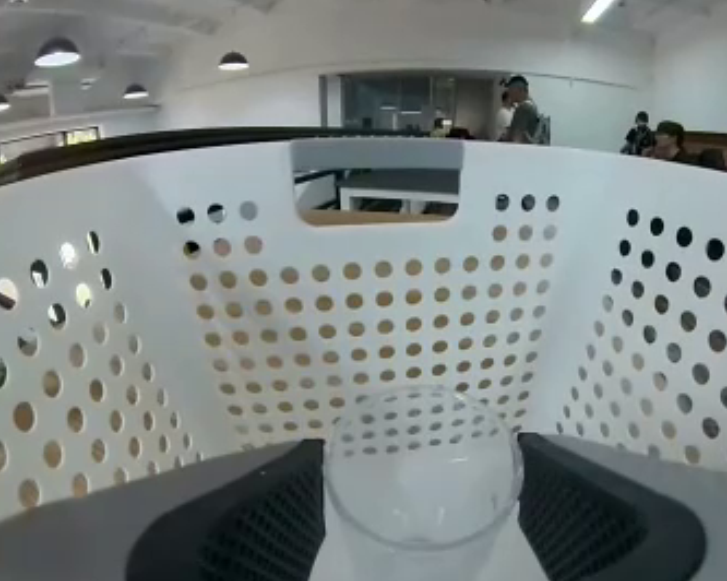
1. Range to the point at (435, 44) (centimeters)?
465
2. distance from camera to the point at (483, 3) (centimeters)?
409
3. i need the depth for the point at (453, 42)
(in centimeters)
456
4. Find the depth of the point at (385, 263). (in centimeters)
17
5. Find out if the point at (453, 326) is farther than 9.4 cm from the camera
Yes.
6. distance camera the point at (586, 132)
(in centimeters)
444
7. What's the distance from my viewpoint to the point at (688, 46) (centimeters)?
250
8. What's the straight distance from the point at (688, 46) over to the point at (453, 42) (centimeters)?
371
